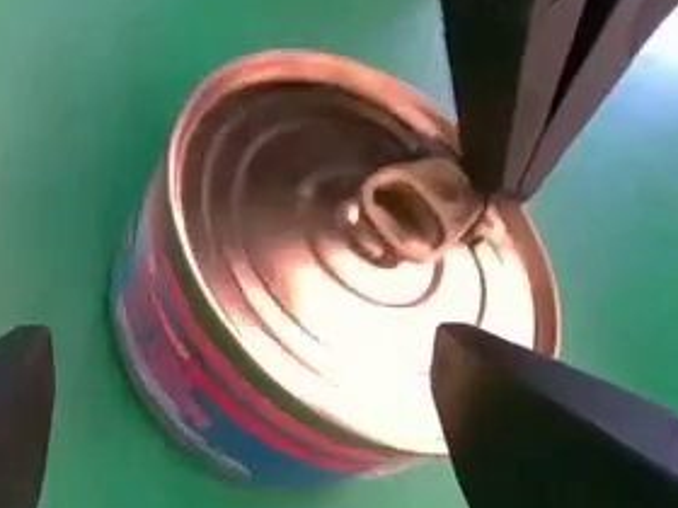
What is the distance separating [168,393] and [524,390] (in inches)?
3.08

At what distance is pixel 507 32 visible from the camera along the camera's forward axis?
16.8 cm

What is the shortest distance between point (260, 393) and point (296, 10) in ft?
0.50

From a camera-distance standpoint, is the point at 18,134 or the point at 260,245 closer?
the point at 260,245

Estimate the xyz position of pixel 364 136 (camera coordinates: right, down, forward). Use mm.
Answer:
(5, -25, 168)

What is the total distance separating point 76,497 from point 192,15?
14.1 centimetres

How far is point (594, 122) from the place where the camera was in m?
0.30

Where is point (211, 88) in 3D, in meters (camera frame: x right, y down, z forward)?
(-0.025, -0.032, 0.149)

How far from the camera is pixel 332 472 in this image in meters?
0.15

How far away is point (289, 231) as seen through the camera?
14.8 cm

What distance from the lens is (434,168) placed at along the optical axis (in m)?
0.17

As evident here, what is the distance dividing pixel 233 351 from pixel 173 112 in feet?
0.30

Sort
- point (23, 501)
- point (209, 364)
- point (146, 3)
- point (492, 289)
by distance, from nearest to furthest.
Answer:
point (23, 501) < point (209, 364) < point (492, 289) < point (146, 3)

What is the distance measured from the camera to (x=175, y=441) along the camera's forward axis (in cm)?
15.5

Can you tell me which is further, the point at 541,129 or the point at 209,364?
the point at 541,129

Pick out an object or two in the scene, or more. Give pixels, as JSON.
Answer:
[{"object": "pull-tab ring", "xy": [395, 216]}]

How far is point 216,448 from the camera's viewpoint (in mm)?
149

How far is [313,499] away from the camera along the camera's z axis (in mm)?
169
